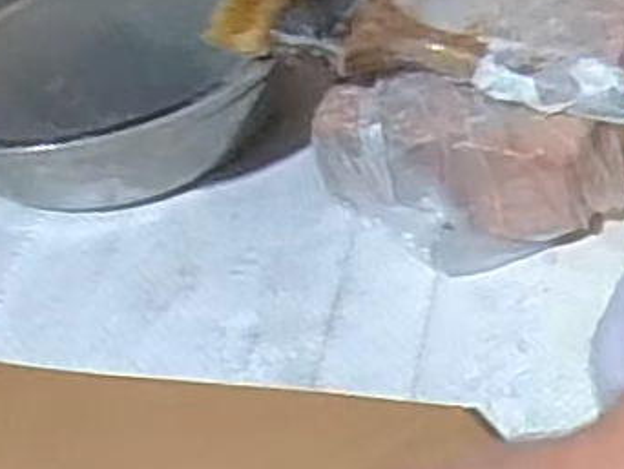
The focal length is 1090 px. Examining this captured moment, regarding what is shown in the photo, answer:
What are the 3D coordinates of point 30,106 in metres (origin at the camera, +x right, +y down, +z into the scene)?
(-0.132, -0.060, 0.526)

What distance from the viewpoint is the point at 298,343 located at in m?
0.434

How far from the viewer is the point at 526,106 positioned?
42.0 centimetres

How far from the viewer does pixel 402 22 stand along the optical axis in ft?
1.429

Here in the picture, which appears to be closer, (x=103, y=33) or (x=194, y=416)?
(x=194, y=416)

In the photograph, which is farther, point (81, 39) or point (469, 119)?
point (81, 39)

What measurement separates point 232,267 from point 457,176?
0.105 metres

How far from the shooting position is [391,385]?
1.351ft

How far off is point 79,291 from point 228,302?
6.5 centimetres

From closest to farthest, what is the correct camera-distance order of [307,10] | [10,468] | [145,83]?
[10,468] → [307,10] → [145,83]

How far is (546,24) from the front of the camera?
458mm

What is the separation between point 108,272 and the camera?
477 mm

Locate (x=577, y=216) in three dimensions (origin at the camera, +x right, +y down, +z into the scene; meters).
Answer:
(0.106, -0.007, 0.429)

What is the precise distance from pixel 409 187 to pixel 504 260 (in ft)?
0.161

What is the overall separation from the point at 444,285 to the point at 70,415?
154 millimetres

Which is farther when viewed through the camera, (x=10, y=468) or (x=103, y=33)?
(x=103, y=33)

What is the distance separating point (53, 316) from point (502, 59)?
0.691ft

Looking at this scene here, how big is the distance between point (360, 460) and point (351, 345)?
0.066 meters

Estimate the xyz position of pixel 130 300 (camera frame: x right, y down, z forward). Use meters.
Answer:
(-0.076, 0.028, 0.462)

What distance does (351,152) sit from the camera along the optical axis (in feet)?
1.469

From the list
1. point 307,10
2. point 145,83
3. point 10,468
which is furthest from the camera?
point 145,83

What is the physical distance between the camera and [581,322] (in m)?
0.416

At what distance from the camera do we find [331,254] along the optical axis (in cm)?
46.2
